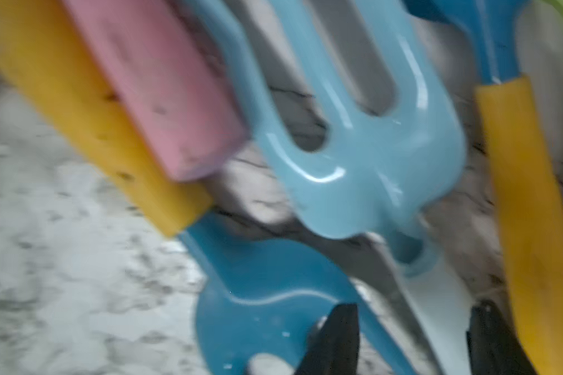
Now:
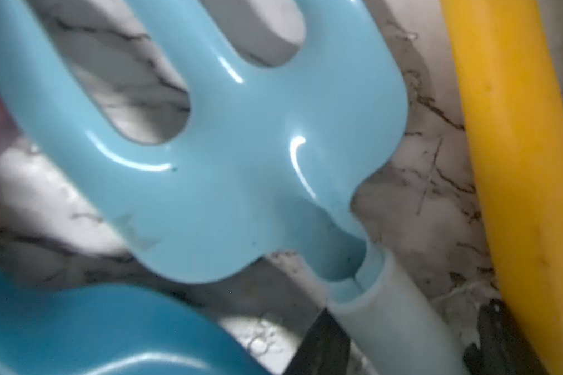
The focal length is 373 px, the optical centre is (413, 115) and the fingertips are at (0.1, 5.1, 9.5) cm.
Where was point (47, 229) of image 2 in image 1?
[240, 207]
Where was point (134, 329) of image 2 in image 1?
[299, 272]
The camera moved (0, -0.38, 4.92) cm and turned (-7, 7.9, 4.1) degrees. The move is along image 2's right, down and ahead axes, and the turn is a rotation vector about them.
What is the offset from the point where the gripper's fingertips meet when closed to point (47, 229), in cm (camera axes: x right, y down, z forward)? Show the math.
Same point in image 1: (240, 207)
Lens distortion: small
With the camera's turn undone = (240, 207) rotated by (7, -7.9, -4.1) degrees = (184, 179)
Shift in x = 184 − 47 = 137 px
Pixels from centre = 184 − 413 = -229 px
Depth = (focal length × move right − pixels from centre × move ahead) / shift = (373 × 0 − (-229) × 4.92) / 137 = (0 − (-1126.68)) / 137 = 1126.68 / 137 = 8.2 cm
Right of the camera = (x − centre x) × depth / focal length = (47 − 413) × 8.2 / 373 = -8.0 cm
Down from the camera = (y − centre y) × depth / focal length = (229 − 115) × 8.2 / 373 = 2.5 cm
Offset = (right, down, depth) − fingertips = (-8.0, 2.5, 8.2) − (0.1, 5.1, 9.5) = (-8.1, -2.6, -1.3) cm
Between the fingers? no
